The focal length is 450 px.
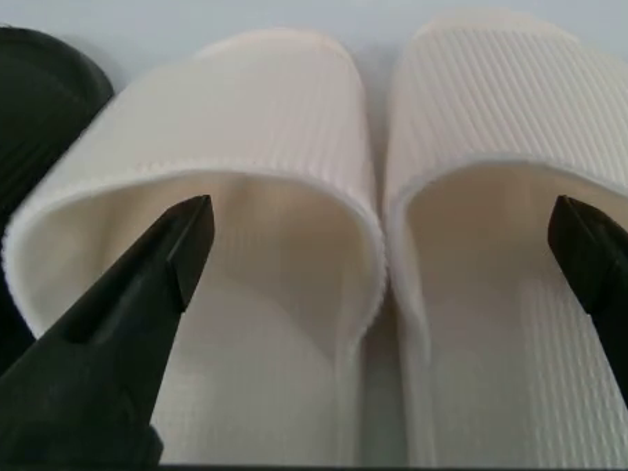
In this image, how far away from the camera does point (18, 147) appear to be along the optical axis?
0.150m

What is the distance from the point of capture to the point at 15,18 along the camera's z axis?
234 mm

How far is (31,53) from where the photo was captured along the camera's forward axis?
20.3 centimetres

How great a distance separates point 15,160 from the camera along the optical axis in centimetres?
14.6

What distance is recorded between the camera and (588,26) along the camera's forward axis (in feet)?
0.627

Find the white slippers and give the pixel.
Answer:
(260, 137)

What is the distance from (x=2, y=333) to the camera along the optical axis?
13.1 cm

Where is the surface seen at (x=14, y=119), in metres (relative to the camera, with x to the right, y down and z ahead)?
(-0.097, -0.038, 0.155)

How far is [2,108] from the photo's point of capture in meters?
0.155

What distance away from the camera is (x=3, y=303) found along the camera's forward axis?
128 millimetres
